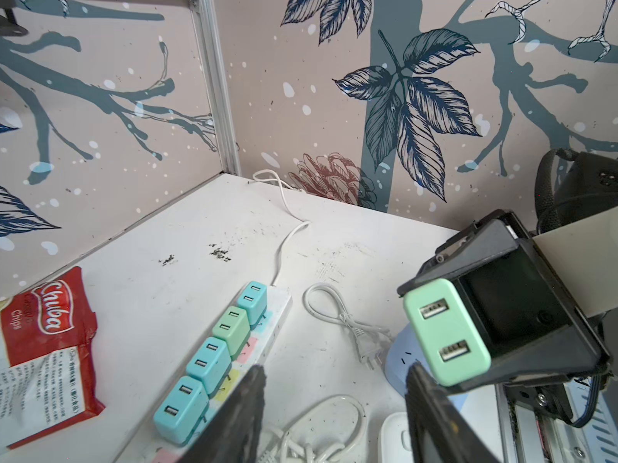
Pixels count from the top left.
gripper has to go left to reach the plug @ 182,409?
Yes.
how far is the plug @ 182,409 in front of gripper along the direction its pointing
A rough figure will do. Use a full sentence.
Depth-wise, along the approach, the plug @ 182,409 lies in front of the fingers by 0.08 metres.
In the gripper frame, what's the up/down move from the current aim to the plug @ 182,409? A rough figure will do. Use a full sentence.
In the eye-in-hand camera, the up/down gap between the gripper's aim and the plug @ 182,409 is 0.16 metres down.
